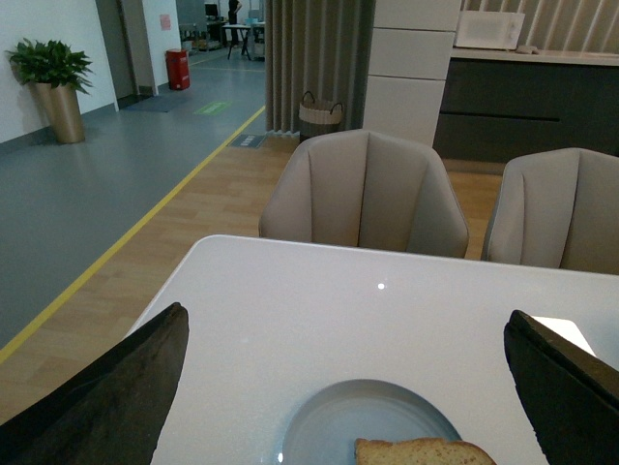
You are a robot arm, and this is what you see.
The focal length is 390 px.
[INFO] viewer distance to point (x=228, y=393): 49.9 cm
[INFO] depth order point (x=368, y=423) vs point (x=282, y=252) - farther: point (x=282, y=252)
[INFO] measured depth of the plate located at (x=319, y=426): 44.9 cm
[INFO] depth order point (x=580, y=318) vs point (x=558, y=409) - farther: point (x=580, y=318)
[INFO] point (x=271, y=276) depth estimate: 72.8 cm
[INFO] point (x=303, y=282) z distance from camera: 71.5 cm
